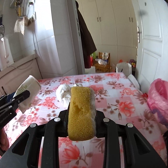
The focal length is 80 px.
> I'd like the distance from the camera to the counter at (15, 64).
Approximately 44.9cm
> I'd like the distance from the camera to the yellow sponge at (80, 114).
Approximately 7.7cm
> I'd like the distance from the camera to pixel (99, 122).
Approximately 7.6cm
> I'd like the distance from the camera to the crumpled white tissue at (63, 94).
Approximately 29.3cm
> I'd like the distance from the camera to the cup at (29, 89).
Approximately 16.1cm
